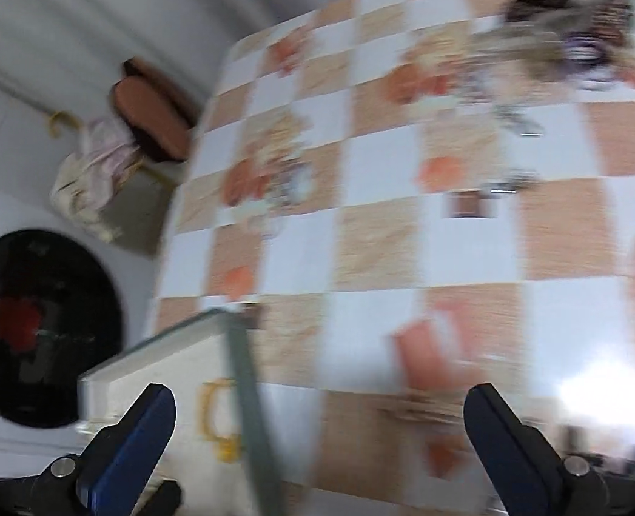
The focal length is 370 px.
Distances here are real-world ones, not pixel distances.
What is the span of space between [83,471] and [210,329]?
220mm

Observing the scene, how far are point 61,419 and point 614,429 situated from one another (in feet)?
3.406

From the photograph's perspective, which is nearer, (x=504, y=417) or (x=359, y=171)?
(x=504, y=417)

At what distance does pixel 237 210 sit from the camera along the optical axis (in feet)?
1.096

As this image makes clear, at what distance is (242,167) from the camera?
35.5cm

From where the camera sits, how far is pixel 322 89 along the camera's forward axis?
34.4cm

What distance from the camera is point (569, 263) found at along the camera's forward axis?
0.182 m

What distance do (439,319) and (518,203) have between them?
0.298 feet

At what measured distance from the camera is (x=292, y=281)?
277 millimetres

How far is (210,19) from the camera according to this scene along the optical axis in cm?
63.7

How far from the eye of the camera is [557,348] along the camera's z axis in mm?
171

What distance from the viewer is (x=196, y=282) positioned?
328 millimetres

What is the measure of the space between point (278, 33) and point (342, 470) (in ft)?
1.643

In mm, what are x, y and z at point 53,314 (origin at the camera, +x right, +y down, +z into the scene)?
(-651, 127, 746)

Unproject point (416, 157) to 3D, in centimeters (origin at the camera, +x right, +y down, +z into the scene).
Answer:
(7.2, -7.5, 26.2)

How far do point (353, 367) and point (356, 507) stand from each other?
0.299 ft

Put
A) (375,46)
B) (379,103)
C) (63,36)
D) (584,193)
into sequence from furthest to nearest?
(63,36), (375,46), (379,103), (584,193)

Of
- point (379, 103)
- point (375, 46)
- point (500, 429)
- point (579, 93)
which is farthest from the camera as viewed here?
point (375, 46)

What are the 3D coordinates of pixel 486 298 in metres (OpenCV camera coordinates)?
(0.099, 0.022, 0.203)

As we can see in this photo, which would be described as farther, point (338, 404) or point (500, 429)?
point (338, 404)

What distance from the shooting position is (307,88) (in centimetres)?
35.7

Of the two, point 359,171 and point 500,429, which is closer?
point 500,429

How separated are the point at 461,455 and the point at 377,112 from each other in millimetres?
265
